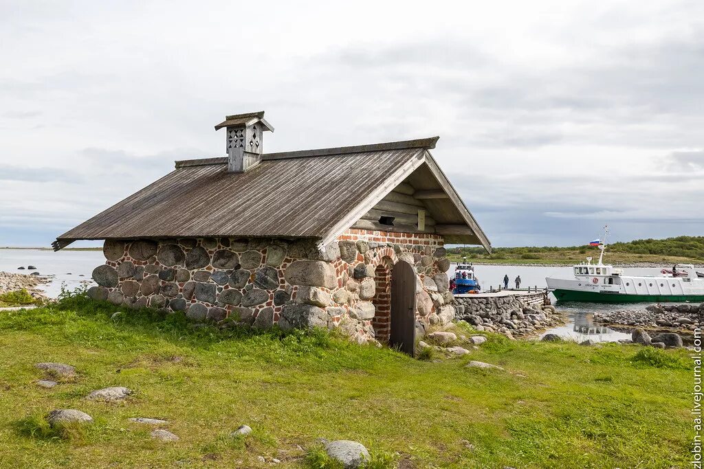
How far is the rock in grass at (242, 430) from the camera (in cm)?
627.7
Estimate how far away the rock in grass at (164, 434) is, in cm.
611.7
